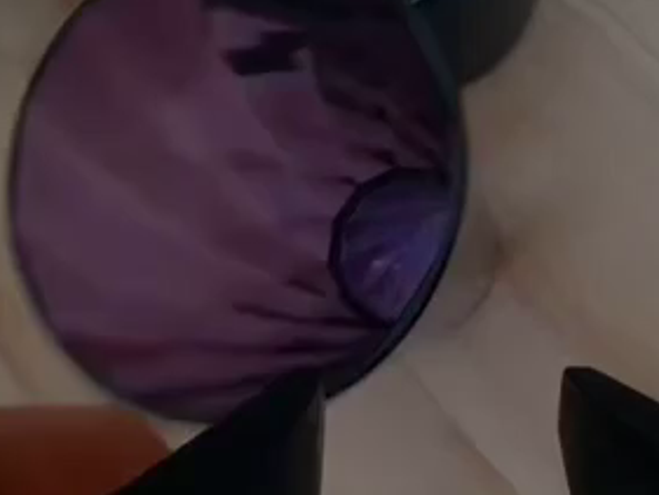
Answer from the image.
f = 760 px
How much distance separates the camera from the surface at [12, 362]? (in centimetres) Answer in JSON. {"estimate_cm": 34.0}
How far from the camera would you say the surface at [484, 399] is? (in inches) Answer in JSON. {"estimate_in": 10.6}
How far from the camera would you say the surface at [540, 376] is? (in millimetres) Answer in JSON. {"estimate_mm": 263}
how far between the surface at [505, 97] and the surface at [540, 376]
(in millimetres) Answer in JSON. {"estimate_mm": 102}
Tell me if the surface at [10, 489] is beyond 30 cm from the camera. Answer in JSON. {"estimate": false}
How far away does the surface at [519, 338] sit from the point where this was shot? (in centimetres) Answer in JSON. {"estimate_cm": 26.7}
